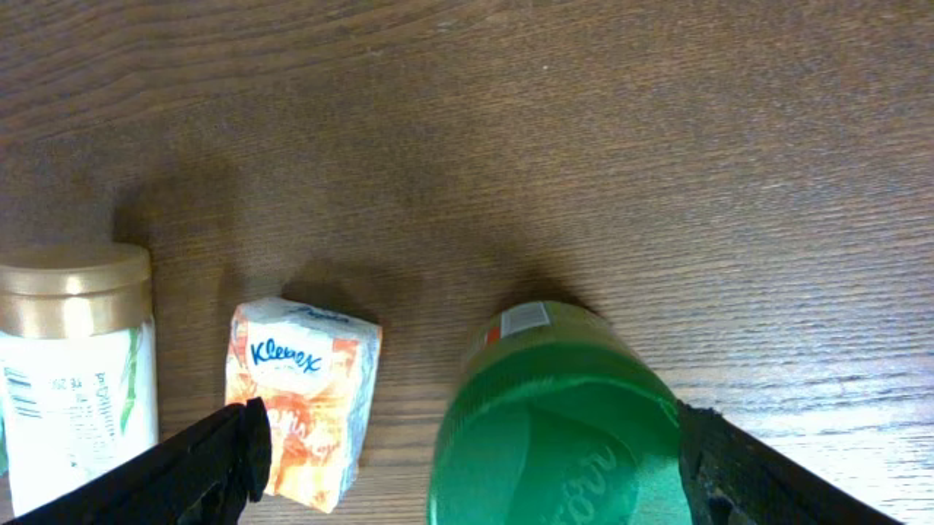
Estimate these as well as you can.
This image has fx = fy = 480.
Query: Working right-to-left across the frame, which of the jar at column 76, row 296 and the orange-white packet at column 302, row 355 gets handled last, the jar or the orange-white packet at column 302, row 355?
Result: The jar
Query: If the wrist camera were rolled a full turn about its viewing axis before the shot, which side of the orange-white packet at column 302, row 355 would the jar appear on, left or right?
Result: Left
